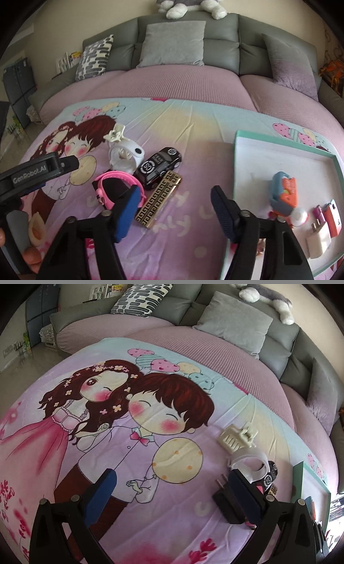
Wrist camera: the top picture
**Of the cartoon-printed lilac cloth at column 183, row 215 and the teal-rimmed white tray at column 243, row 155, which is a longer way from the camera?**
The teal-rimmed white tray.

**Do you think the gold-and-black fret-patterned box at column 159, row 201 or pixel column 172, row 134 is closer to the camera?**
The gold-and-black fret-patterned box at column 159, row 201.

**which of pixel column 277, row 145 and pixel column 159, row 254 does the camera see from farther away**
Pixel column 277, row 145.

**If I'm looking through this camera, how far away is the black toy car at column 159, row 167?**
16.9 cm.

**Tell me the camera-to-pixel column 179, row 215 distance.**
14.7 cm.

